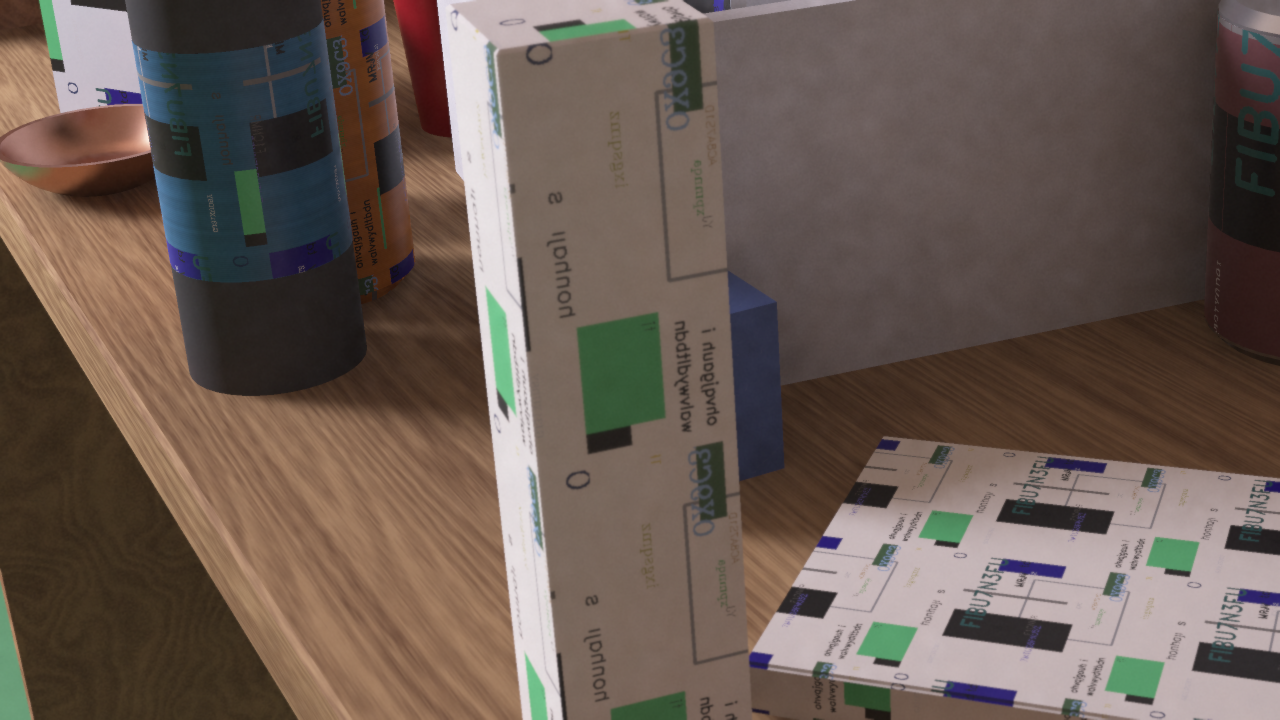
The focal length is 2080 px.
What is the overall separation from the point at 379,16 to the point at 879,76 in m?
0.188

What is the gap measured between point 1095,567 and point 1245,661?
52 millimetres

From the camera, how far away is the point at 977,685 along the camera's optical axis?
47.1 cm

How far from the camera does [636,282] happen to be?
0.400 meters

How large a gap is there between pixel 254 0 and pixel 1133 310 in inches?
11.86

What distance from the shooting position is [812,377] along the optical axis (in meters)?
0.659

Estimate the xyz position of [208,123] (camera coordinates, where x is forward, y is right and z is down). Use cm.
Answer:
(64.0, -13.3, -7.3)

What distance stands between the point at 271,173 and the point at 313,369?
6.9 cm

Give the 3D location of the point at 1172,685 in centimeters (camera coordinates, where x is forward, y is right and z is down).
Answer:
(46.5, 11.9, 7.3)

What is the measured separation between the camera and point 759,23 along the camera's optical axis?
608 millimetres

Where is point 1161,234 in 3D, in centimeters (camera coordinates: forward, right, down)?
(68.1, 17.1, -4.1)

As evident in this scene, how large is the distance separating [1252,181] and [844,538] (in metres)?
0.187

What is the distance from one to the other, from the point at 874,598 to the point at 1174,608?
71mm

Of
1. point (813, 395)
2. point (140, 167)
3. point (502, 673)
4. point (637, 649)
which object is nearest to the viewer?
point (637, 649)

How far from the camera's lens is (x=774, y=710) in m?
0.489

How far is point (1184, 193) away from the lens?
2.223 feet

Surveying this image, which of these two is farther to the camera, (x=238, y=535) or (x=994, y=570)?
(x=238, y=535)

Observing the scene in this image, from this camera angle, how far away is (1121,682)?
468 mm

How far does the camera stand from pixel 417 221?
2.689 ft

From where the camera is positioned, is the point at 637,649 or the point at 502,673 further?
the point at 502,673

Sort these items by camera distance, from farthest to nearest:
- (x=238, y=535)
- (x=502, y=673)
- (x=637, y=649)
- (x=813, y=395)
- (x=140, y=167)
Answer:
(x=140, y=167)
(x=813, y=395)
(x=238, y=535)
(x=502, y=673)
(x=637, y=649)

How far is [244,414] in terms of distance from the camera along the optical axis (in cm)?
66.5

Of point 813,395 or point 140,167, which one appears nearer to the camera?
point 813,395
